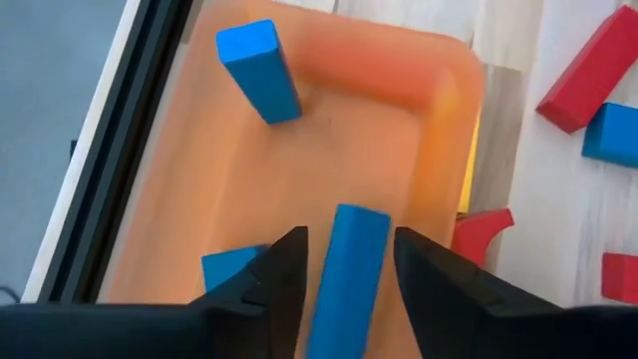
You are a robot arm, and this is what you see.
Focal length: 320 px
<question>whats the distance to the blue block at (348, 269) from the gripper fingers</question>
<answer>1.5 centimeters</answer>
